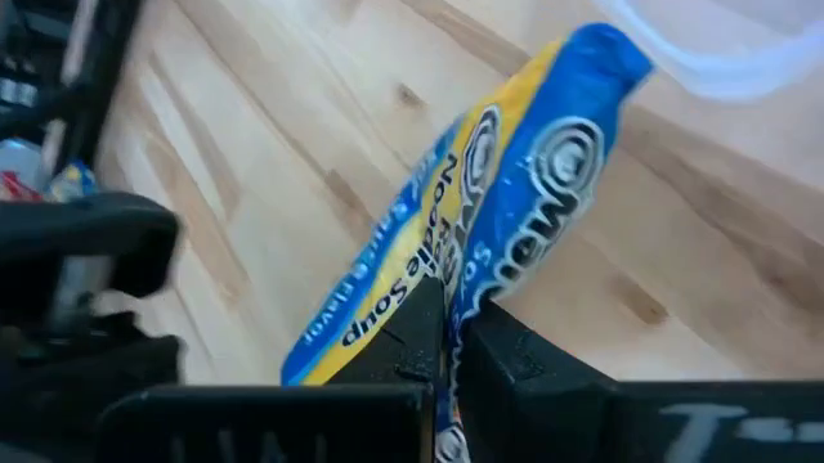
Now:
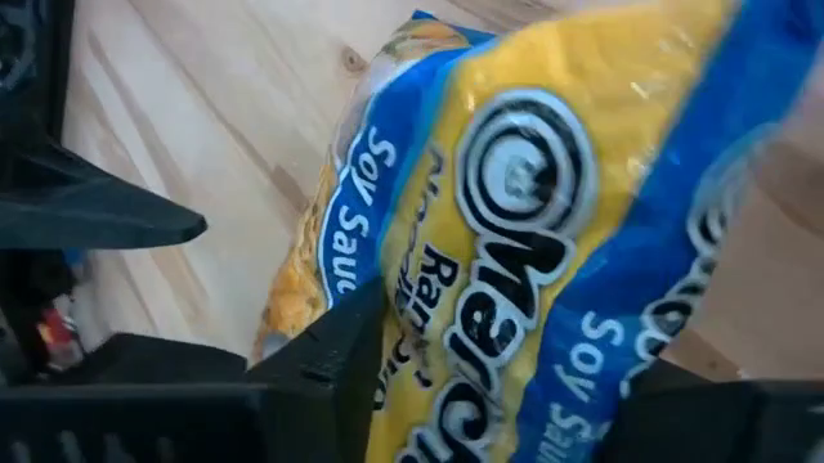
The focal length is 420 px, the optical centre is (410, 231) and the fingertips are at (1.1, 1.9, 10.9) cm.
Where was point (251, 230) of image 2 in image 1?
[301, 223]
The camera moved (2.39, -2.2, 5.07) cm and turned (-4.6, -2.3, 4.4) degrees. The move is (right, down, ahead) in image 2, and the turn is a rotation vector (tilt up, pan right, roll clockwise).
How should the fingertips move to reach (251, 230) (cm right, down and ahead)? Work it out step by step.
In image 1: (301, 223)
Lens distortion: small
Without the rotation = (301, 223) rotated by (4.6, 2.3, -4.4) degrees = (317, 197)
Shift in x = 317 − 251 = 66 px
Pixels from centre = 317 − 410 = -93 px
Depth = (focal length × move right − pixels from centre × move ahead) ÷ shift = (420 × 2.39 − (-93) × 5.07) ÷ 66 = (1003.8 − (-471.51)) ÷ 66 = 1475.31 ÷ 66 = 22.4 cm
Right of the camera = (x − centre x) × depth ÷ focal length = (251 − 410) × 22.4 ÷ 420 = -8.5 cm
Down from the camera = (y − centre y) × depth ÷ focal length = (230 − 231) × 22.4 ÷ 420 = -0.1 cm
From the fingertips = (right, down, depth) − fingertips = (-8.5, -0.1, 22.4) − (1.1, 1.9, 10.9) = (-9.6, -2.0, 11.5) cm
Is that point where the fingertips would close? no
